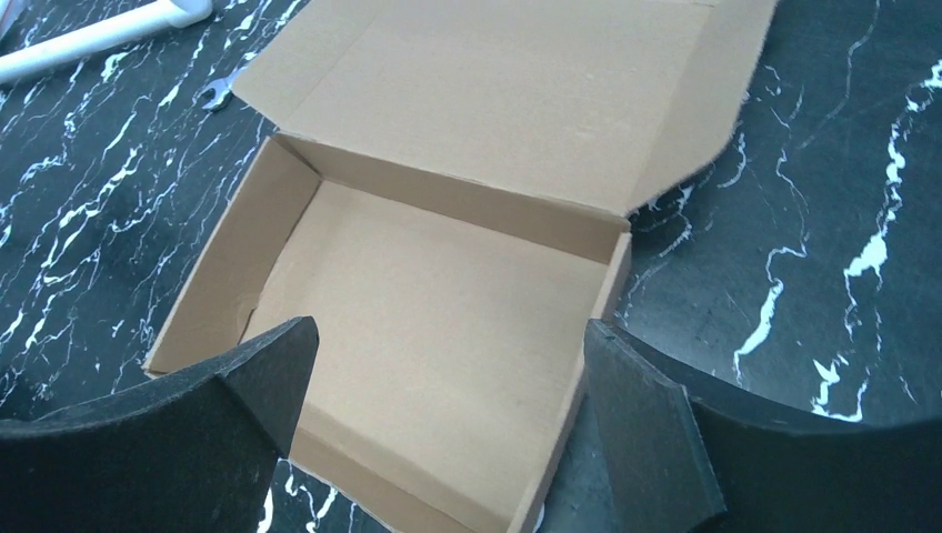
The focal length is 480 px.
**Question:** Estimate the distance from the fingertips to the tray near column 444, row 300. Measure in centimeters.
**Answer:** 18.1cm

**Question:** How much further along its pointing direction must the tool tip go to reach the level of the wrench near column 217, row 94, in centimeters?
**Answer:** 35.0cm

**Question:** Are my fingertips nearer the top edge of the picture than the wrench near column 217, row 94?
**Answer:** no

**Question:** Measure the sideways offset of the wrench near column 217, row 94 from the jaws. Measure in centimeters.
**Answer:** 23.5cm left

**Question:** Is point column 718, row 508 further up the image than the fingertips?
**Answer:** no

